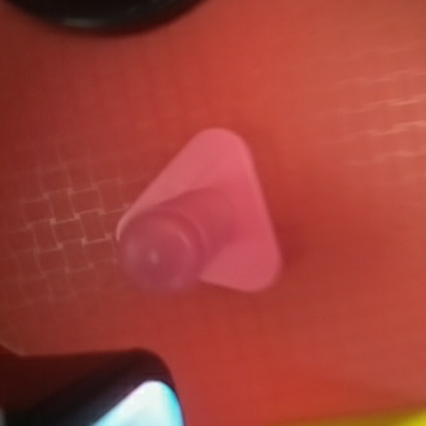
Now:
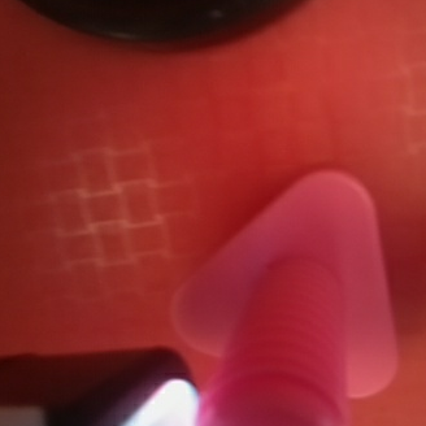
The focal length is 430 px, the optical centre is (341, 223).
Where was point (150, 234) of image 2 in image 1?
[101, 165]
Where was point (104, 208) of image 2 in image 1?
[68, 147]
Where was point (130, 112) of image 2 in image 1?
[87, 78]
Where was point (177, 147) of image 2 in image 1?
[120, 101]
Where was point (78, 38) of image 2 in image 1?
[51, 28]
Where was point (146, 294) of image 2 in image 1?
[98, 210]
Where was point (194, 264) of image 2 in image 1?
[133, 186]
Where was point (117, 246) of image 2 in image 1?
[77, 175]
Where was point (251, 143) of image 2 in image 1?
[173, 97]
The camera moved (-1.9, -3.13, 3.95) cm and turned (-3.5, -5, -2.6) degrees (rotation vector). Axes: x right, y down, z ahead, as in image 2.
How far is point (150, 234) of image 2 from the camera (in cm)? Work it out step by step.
In image 1: (101, 165)
Lens distortion: too large to triangulate
Depth by eye ≈ 9.3 cm
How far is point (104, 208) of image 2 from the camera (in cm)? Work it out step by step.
In image 1: (68, 147)
Lens distortion: too large to triangulate
Depth by eye ≈ 9.2 cm
